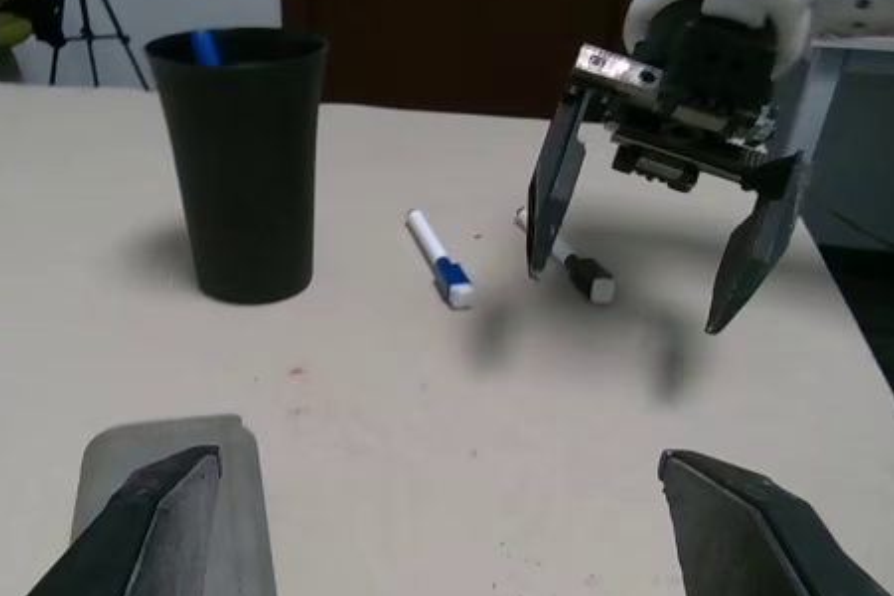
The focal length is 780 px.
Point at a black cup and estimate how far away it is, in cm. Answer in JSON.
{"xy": [243, 114], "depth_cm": 32.0}
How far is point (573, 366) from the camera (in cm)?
33.5
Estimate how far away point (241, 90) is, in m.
0.312
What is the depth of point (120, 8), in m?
2.137
